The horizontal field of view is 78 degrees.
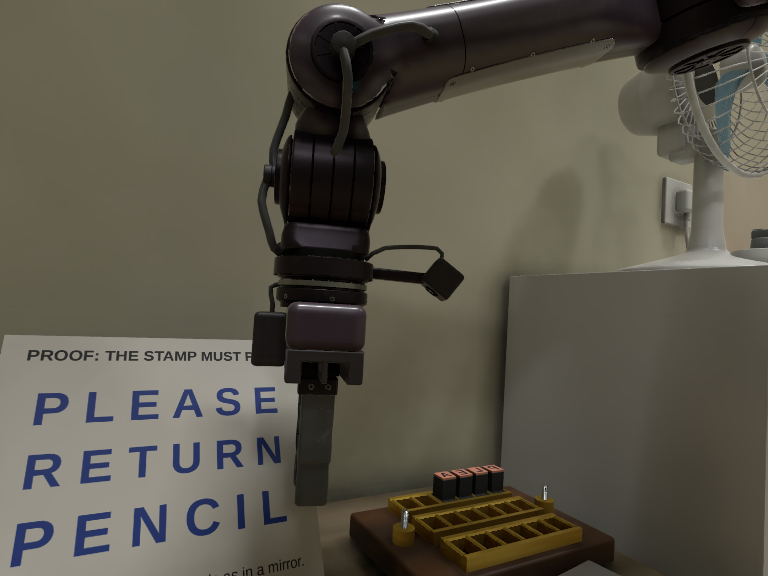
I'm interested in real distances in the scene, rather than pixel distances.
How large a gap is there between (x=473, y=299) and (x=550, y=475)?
0.771 feet

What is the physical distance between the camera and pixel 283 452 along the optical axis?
1.267ft

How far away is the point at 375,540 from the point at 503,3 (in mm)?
419

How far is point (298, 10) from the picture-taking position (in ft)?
1.705

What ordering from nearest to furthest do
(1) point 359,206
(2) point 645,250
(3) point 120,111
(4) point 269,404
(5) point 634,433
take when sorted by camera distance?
(1) point 359,206 < (4) point 269,404 < (3) point 120,111 < (5) point 634,433 < (2) point 645,250

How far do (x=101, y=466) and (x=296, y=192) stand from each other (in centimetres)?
23.2

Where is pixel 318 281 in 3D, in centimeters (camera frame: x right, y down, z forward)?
(-4.2, -0.4, 30.4)

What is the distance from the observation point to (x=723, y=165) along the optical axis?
1.824ft

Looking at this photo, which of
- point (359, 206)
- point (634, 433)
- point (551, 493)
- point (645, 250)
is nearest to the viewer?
point (359, 206)

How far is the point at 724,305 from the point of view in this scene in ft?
1.369

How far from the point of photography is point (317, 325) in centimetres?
27.8

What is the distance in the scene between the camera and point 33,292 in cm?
40.2

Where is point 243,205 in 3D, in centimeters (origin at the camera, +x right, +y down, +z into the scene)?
(-14.6, -8.6, 48.8)

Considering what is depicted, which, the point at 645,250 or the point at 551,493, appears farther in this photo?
the point at 645,250

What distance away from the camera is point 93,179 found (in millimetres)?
424

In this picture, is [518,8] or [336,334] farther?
[518,8]

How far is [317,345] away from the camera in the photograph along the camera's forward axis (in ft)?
0.913

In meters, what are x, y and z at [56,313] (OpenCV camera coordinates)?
(-0.285, 0.022, 0.410)

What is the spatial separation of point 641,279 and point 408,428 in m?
0.313

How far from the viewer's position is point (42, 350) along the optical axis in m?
0.345

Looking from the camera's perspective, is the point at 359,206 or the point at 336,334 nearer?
the point at 336,334

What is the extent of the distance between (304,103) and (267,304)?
0.795 feet

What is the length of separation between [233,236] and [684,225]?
0.786 m
